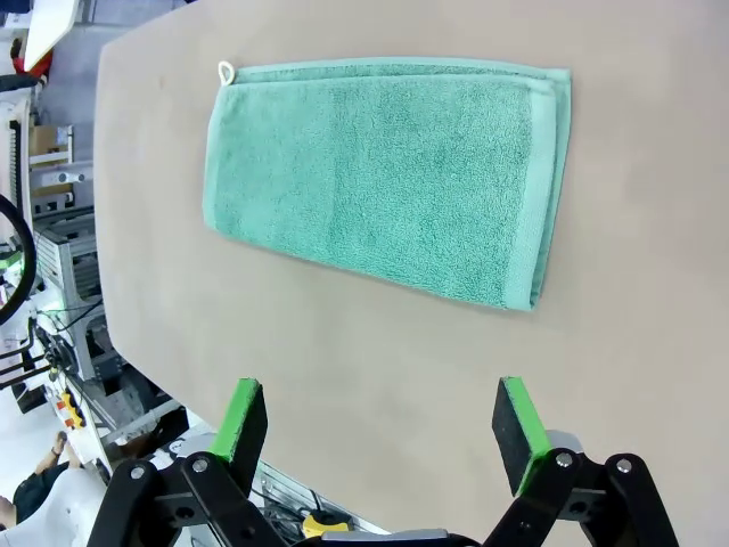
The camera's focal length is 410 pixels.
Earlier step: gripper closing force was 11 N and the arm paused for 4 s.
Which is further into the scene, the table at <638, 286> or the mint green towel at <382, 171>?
the mint green towel
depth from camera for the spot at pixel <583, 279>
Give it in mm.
264 mm
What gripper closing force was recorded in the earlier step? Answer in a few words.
11 N
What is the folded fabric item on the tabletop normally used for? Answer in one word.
Drying
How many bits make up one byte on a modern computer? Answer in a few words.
Eight bits
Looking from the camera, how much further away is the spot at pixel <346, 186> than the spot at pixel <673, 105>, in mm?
150 mm
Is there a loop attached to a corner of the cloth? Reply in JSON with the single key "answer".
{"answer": "yes"}
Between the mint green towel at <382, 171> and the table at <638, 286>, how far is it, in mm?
216 mm
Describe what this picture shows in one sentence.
A folded mint green towel lies on a beige tabletop in front of two black and green gripper fingers, with a cluttered workspace in the background.
